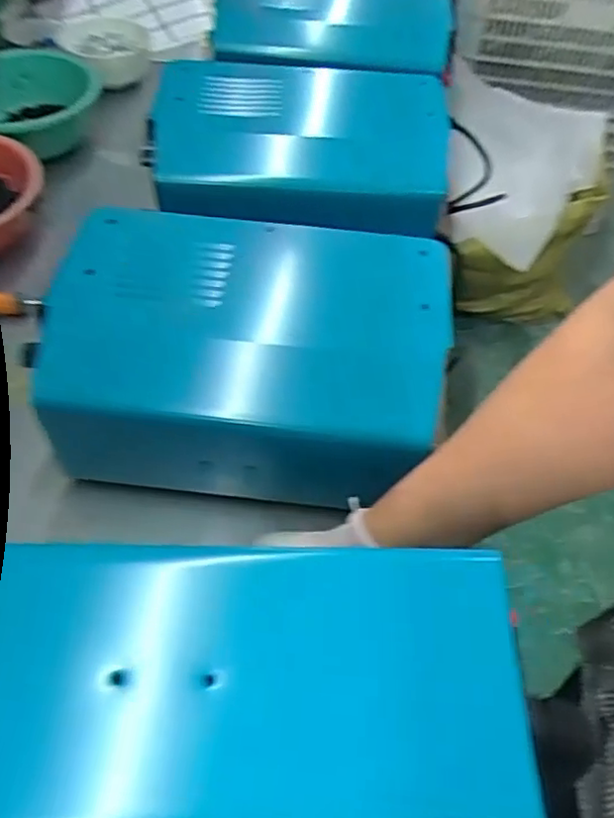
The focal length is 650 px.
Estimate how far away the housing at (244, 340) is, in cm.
52.7
